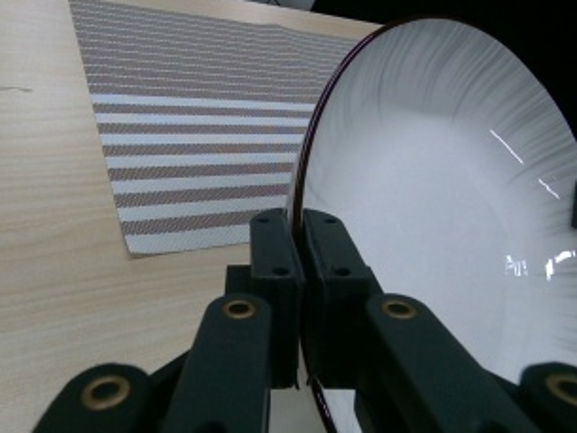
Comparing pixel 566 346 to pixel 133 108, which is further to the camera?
pixel 133 108

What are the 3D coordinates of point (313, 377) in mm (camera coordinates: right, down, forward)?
(5, 32, 81)

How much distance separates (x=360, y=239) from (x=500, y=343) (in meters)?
0.083

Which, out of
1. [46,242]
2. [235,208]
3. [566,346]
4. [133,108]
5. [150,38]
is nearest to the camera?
[566,346]

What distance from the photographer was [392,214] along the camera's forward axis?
17.5 centimetres

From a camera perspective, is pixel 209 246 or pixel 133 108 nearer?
pixel 209 246

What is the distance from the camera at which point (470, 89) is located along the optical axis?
0.192 m

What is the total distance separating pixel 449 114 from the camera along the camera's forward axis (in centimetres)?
19.2

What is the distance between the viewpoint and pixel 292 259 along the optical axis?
0.084 meters

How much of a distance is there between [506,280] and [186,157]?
214 mm

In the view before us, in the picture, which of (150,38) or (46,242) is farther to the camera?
(150,38)

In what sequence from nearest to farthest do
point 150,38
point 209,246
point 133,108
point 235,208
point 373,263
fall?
point 373,263 < point 209,246 < point 235,208 < point 133,108 < point 150,38

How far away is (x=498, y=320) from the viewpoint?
19.0 centimetres

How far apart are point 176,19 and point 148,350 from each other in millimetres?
357

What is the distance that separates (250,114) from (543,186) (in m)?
0.233

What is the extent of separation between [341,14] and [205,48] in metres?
1.437

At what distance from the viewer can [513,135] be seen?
203mm

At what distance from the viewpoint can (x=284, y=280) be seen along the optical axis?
7.7cm

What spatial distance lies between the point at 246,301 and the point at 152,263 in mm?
173

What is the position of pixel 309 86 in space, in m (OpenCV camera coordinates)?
(0.021, -0.137, 0.434)

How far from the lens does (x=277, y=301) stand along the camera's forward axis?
78 millimetres

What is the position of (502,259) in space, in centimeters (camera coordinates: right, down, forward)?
(10.0, 2.0, 19.9)

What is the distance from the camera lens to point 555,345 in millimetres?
192
